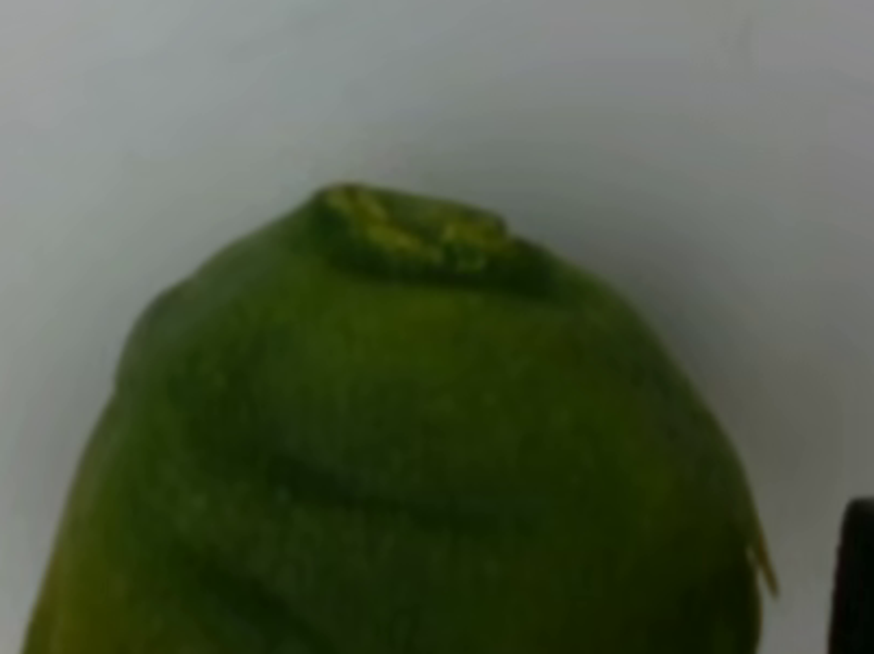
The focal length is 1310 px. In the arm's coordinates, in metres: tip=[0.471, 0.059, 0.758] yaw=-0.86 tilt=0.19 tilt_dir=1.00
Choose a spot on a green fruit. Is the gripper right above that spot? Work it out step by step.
Green fruit: pixel (409, 505)
Going straight down, the gripper lands at: (321, 584)
Error right in the picture ≈ 0.007 m
Error up in the picture ≈ 0.017 m
Picture right, in the arm's axes = (cos(yaw), sin(yaw)) = (cos(-0.86), sin(-0.86)) = (0.652, -0.758)
Picture up, in the arm's axes = (-sin(yaw), cos(yaw)) = (0.758, 0.652)
Move = error right × picture right + error up × picture up = 0.007 × (0.652, -0.758) + 0.017 × (0.758, 0.652) = (0.017, 0.006) m
Goal = tip + move = (0.471, 0.059) + (0.017, 0.006) = (0.488, 0.065) m
Distance to move = √(0.017² + 0.006²) = 0.018 m
Lined up (within 0.02 m)? 0.018 < 0.02, so yes
